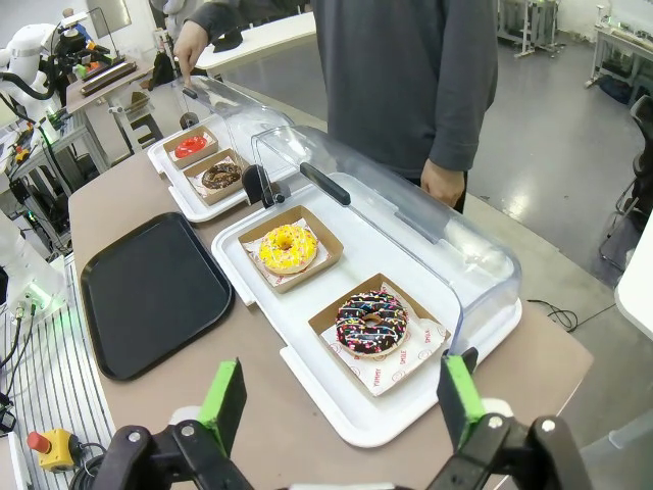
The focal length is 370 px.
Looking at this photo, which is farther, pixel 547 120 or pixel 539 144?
pixel 547 120

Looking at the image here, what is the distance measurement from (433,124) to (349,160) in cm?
22.4

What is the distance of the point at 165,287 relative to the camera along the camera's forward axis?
2.016 feet

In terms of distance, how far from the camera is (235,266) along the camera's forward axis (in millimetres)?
607

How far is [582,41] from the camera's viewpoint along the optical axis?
3.444m

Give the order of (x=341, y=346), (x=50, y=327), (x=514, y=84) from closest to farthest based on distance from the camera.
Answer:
(x=341, y=346) < (x=50, y=327) < (x=514, y=84)

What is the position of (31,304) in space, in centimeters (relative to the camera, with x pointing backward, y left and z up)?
(-75.9, 79.8, -14.1)

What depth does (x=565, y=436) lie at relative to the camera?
0.077 meters

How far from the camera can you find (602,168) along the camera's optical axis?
1872 mm

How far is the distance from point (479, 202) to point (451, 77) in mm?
1464

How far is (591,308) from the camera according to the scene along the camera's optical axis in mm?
1293

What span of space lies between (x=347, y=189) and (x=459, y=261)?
0.155m

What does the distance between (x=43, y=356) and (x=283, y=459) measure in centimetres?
73.0

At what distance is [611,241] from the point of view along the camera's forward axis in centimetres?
149.1

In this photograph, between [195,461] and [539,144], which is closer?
[195,461]

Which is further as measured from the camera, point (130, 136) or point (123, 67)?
point (130, 136)

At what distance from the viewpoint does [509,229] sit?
1.679 meters

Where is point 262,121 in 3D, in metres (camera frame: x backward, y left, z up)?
(-0.616, 0.114, 0.229)

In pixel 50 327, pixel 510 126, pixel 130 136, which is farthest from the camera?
pixel 510 126

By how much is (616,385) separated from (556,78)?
10.166ft

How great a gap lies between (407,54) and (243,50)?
1467 mm

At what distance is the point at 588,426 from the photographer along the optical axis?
97.9 centimetres

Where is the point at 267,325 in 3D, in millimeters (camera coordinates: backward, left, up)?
(-530, 87, -107)
